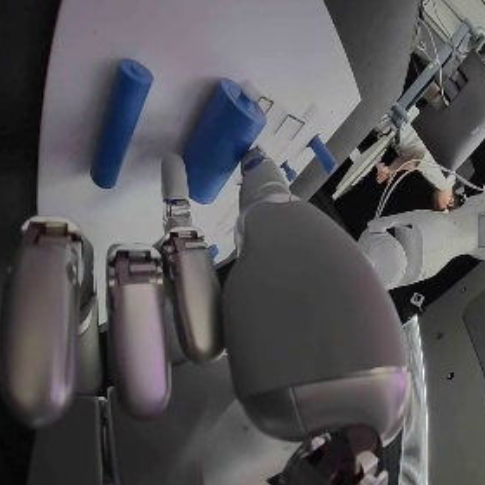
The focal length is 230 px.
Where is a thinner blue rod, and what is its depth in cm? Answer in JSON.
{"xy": [122, 122], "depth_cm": 8.3}
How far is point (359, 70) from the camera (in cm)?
23.2
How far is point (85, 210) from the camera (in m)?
0.13
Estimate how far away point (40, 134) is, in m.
0.08
